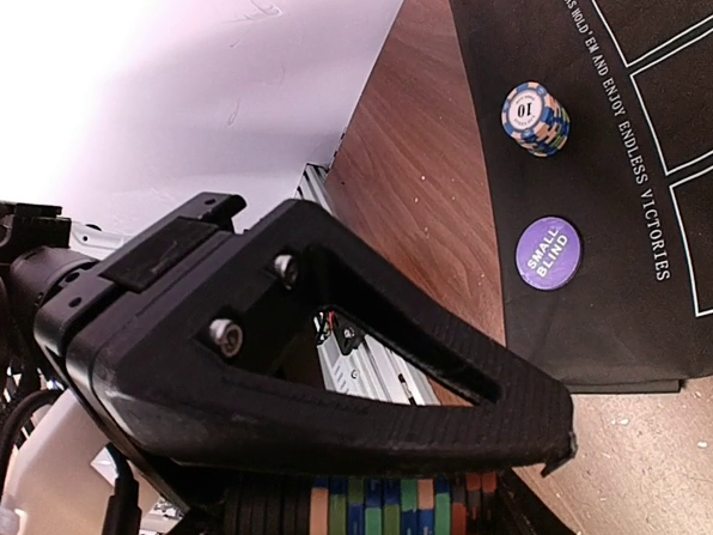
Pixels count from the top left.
Q: quick q: the spot at (256, 26) farther from cam than the spot at (678, 151)? Return a boolean.
A: True
Q: The spot at (424, 204) vs the spot at (390, 135), which is nearer the lens?
A: The spot at (424, 204)
Q: If I'm looking through this camera, how far away is the spot at (425, 84)? A rough figure will do.
A: 38 cm
Q: Measure how far the spot at (256, 26) and the spot at (424, 204) are from each other. A rough figure will do.
A: 32 cm
Q: Could you figure out which of the spot at (547, 172) and the spot at (568, 419) is farther away?
A: The spot at (547, 172)
Q: how far apart the spot at (678, 151) and the spot at (390, 135)
A rough figure will do.
A: 31 cm
